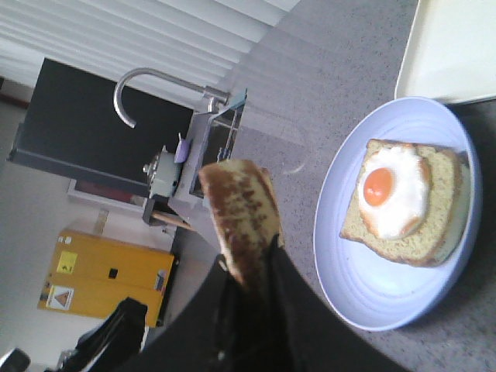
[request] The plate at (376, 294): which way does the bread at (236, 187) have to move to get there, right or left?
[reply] right
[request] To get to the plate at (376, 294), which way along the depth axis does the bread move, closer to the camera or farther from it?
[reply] farther
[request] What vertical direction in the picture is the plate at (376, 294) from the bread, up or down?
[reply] down
